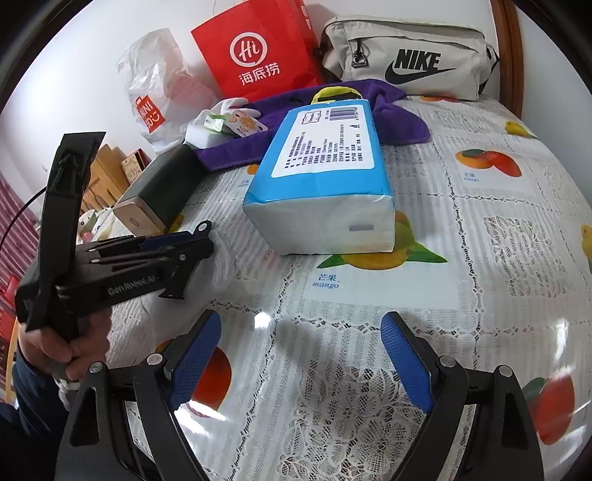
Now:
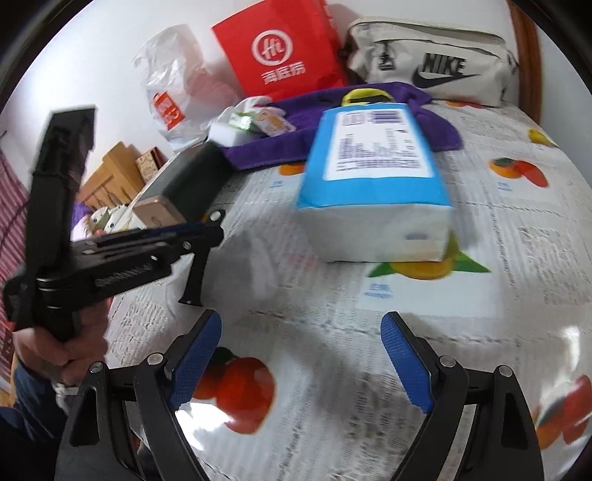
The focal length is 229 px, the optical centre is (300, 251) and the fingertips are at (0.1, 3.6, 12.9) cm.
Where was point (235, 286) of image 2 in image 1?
[202, 281]
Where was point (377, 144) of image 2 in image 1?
[327, 140]
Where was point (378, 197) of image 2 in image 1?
[319, 190]
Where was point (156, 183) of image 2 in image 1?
[135, 185]
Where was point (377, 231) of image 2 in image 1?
[322, 223]
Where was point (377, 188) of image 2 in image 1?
[318, 182]
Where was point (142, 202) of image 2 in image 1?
[121, 204]
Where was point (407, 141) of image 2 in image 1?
[357, 136]
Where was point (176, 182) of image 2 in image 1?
[152, 184]
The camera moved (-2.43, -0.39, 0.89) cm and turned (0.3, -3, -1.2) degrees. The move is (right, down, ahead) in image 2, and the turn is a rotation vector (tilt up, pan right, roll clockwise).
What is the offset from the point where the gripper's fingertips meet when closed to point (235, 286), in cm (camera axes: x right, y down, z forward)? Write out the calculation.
Same point in image 1: (202, 281)
Lens distortion: too large to triangulate
Estimated depth: about 17.8 cm
Right of the camera: about -5.3 cm
Down from the camera: about 2.9 cm
Offset = (right, down, depth) - fingertips = (-5.3, 2.9, 17.8) - (0.1, 3.6, 12.9) = (-5.4, -0.7, 4.9) cm
Would closing now pinch that exact spot? no
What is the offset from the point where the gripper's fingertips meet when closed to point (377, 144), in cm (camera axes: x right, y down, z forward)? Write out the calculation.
Same point in image 1: (327, 140)
Lens distortion: too large to triangulate
Estimated depth: about 13.8 cm
Right of the camera: about 5.3 cm
Down from the camera: about -7.3 cm
Offset = (right, down, depth) - fingertips = (5.3, -7.3, 13.8) - (0.1, 3.6, 12.9) = (5.2, -10.9, 0.9) cm
Would closing now pinch that exact spot? no
